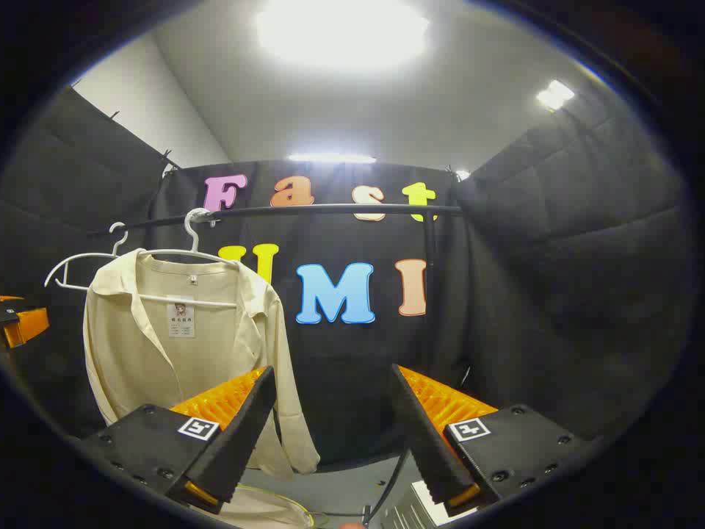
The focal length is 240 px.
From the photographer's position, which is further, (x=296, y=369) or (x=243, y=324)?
(x=296, y=369)

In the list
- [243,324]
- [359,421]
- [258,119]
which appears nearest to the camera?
[243,324]

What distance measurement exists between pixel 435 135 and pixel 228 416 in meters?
2.919

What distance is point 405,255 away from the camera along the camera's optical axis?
1.078 metres

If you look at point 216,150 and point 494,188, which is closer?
point 494,188

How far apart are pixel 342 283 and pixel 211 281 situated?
2.212ft

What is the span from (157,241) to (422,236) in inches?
55.78

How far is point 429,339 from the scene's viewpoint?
0.959m

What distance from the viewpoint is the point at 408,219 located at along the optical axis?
1.141 m

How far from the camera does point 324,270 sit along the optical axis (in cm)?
102.4

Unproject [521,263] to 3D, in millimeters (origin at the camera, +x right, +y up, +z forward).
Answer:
(645, 9, 727)

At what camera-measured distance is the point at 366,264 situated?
104.8 centimetres

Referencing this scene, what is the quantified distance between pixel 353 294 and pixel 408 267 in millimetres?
285

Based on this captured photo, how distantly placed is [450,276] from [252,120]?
2468 mm

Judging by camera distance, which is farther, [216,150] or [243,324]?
[216,150]

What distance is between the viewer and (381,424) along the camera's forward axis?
2.796ft

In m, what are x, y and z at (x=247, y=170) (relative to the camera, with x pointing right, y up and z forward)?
(-0.596, 0.620, 1.158)

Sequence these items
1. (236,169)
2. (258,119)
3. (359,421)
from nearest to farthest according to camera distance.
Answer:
(359,421) → (236,169) → (258,119)

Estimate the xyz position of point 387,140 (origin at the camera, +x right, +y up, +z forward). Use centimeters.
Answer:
(42.8, 162.3, 235.6)

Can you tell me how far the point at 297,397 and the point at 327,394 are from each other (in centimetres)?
51.9

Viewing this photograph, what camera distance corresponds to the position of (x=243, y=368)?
0.345m

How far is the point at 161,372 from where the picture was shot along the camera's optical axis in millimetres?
259

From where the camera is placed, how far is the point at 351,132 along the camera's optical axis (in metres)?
2.230
